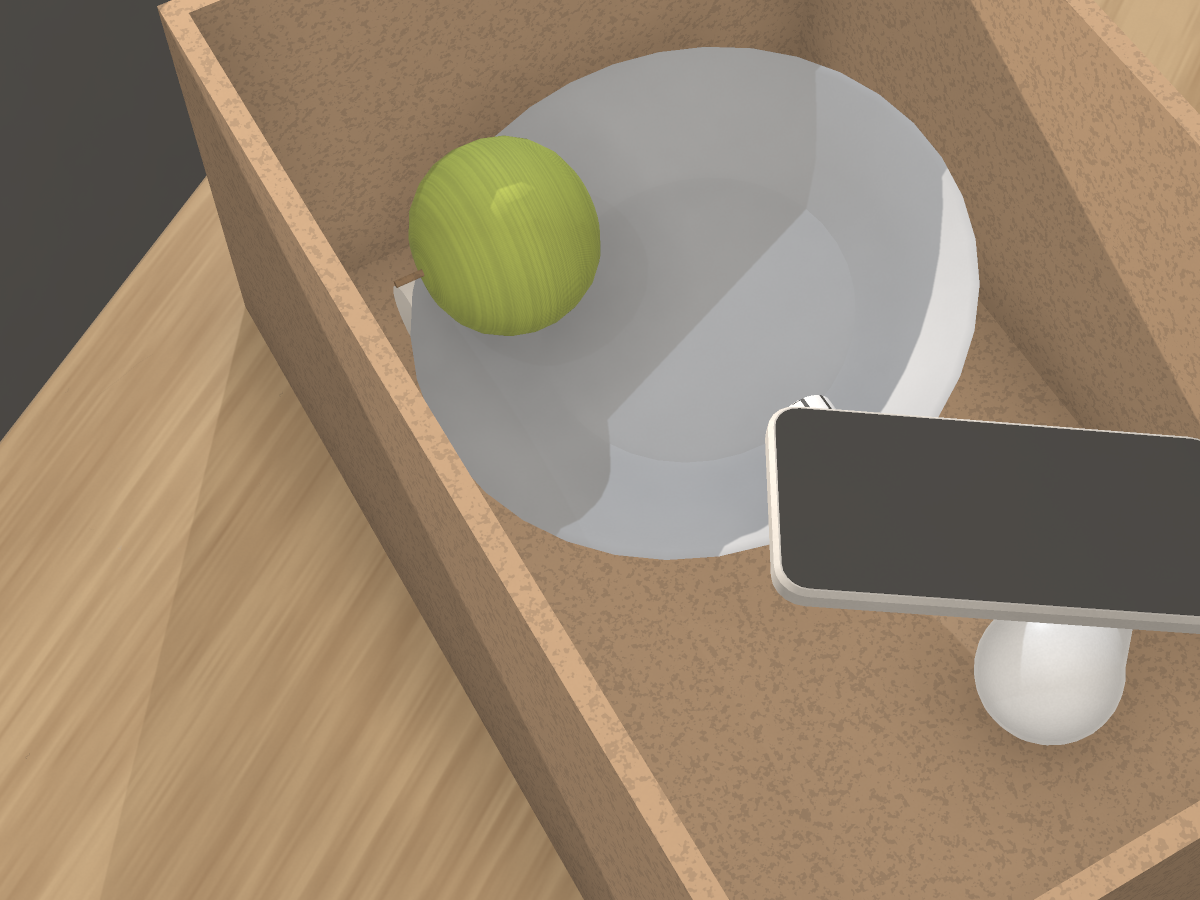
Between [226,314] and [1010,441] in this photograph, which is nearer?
[1010,441]

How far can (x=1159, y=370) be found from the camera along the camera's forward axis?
0.652m

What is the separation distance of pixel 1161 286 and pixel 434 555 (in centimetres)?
25.5

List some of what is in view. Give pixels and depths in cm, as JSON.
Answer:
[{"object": "plate", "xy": [710, 299], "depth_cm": 66.4}]

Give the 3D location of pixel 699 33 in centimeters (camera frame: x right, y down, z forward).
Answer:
(3.9, -16.5, 75.1)

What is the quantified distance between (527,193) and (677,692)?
0.183 metres

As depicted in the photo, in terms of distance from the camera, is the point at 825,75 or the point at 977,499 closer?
the point at 977,499

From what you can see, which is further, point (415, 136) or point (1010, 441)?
point (415, 136)

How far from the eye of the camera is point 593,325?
669 millimetres

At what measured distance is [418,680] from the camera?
67.2 cm

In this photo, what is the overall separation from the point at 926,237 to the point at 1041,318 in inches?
3.56

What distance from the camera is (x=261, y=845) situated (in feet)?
2.108

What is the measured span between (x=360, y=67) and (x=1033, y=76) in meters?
0.231

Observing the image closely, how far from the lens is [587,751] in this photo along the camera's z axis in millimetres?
501

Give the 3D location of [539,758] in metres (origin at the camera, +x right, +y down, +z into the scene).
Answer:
(-0.019, 0.095, 0.582)

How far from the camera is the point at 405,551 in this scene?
2.124 ft

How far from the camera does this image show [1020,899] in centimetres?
62.9

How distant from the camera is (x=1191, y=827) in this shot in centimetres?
46.9
